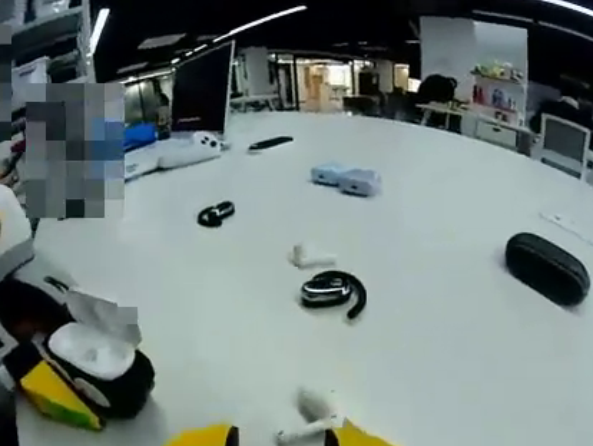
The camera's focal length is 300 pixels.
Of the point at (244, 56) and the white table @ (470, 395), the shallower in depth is the white table @ (470, 395).
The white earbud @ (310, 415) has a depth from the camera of 12 centimeters.
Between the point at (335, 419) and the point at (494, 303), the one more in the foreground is the point at (335, 419).
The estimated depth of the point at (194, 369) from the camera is 14 centimeters.
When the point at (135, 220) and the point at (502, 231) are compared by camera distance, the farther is the point at (135, 220).
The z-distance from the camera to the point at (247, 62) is 540 centimeters.
